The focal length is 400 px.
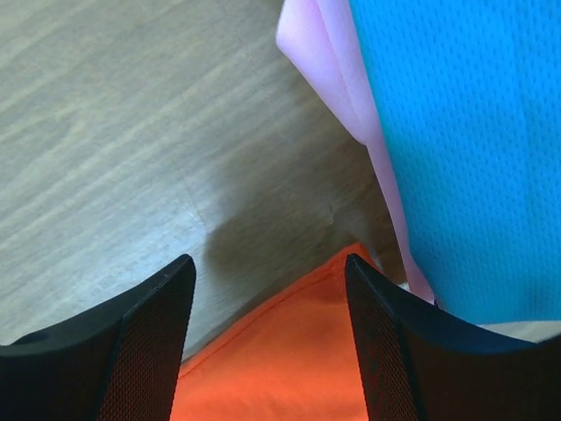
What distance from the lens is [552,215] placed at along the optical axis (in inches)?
3.02

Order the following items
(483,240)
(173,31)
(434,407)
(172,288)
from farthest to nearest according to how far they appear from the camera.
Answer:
1. (173,31)
2. (172,288)
3. (483,240)
4. (434,407)

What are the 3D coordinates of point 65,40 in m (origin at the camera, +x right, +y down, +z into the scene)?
(-0.085, -0.067, 0.155)

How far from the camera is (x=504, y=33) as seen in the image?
67 mm

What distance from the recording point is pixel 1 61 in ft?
0.517

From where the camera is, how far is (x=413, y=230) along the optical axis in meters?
0.087

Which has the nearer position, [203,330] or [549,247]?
[549,247]

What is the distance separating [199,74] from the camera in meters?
0.154

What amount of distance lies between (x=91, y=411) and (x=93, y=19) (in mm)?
144

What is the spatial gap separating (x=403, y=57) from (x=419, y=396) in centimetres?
6.0

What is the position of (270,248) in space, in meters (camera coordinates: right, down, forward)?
(-0.004, 0.015, 0.162)

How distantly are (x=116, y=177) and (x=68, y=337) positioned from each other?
9.7 cm

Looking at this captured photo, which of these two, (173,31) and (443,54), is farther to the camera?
(173,31)

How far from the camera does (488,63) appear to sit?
6.9cm

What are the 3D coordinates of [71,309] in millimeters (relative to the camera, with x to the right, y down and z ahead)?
(-91, 43, 170)

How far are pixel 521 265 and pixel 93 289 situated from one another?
158mm

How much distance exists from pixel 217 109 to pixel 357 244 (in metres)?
0.077

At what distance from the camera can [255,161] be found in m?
0.158

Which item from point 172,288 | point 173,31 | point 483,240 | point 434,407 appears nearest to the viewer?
point 434,407

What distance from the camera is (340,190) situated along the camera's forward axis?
0.517ft

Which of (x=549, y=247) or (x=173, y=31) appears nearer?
(x=549, y=247)

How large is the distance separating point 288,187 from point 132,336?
0.087 metres

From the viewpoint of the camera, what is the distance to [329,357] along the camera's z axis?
0.167m
